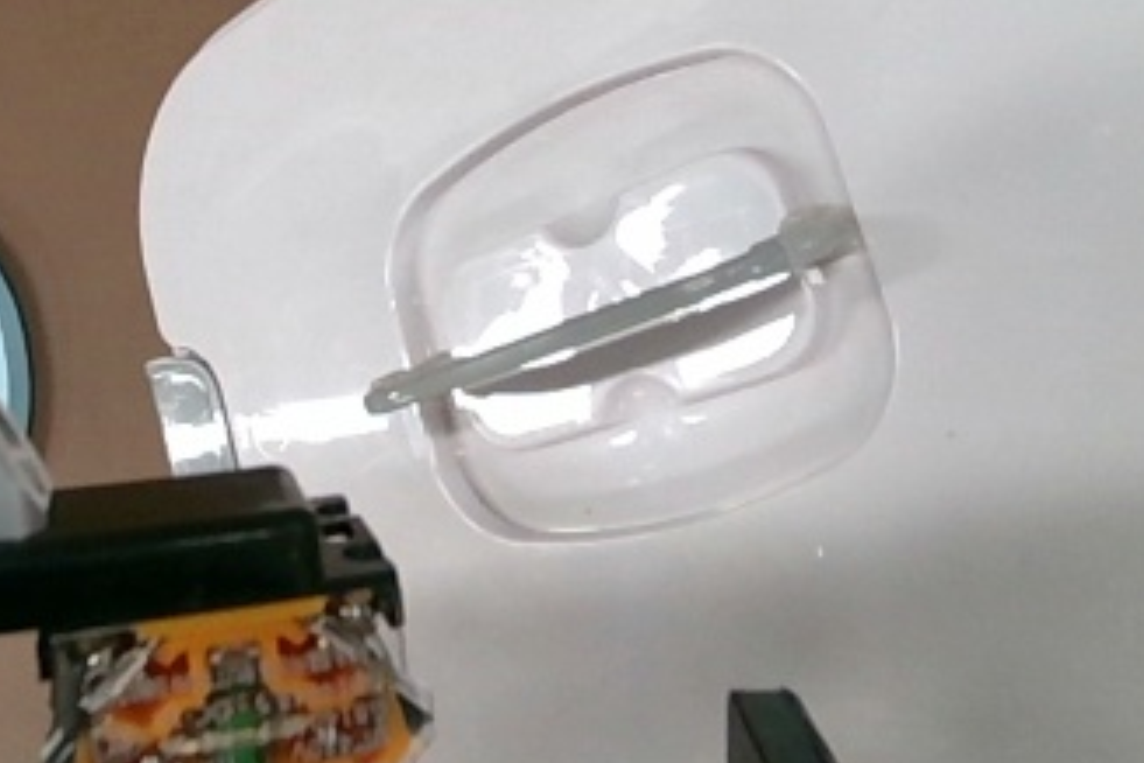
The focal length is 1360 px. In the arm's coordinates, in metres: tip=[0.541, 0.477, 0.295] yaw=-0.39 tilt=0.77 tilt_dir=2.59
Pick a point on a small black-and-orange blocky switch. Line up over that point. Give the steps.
Small black-and-orange blocky switch: pixel (239, 726)
Spot straight below the gripper: (859, 516)
Error right in the image ≈ 0.023 m (as if seen from straight overhead; perspective puts the point's pixel left of the landing spot)
Error up in the image ≈ 0.014 m (as if seen from straight overhead; perspective puts the point's pixel below the landing spot)
Image right, in the arm's axes = (cos(yaw), sin(yaw)) = (cos(-0.39), sin(-0.39)) = (0.925, -0.380)
Image up, in the arm's axes = (-sin(yaw), cos(yaw)) = (0.380, 0.925)
Move = error right × image right + error up × image up = 0.023 × (0.925, -0.380) + 0.014 × (0.380, 0.925) = (0.027, 0.004) m
Target = tip + move = (0.541, 0.477) + (0.027, 0.004) = (0.568, 0.481) m
Distance to move = √(0.027² + 0.004²) = 0.027 m
Lined up before the move (within 0.02 m)? 0.027 ≥ 0.02, so no
